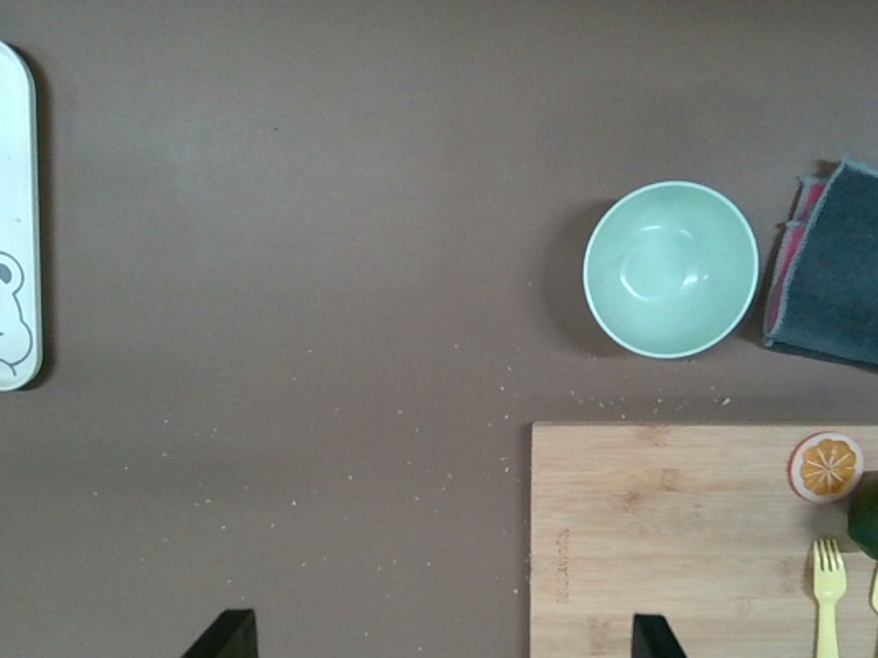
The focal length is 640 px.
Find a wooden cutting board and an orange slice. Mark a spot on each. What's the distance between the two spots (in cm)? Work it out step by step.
Wooden cutting board: pixel (676, 522), depth: about 51.3 cm
Orange slice: pixel (826, 468), depth: about 49.7 cm
Offset across the image: about 12.2 cm
Depth offset = 51.3 - 49.7 = 1.6 cm
Total distance = sqrt(offset across the image^2 + depth offset^2) = sqrt(12.2^2 + 1.6^2) = 12.3 cm
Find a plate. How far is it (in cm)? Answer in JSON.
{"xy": [0, 173], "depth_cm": 48.3}
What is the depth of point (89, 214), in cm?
49.1
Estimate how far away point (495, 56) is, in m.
0.457
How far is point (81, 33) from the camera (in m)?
0.463
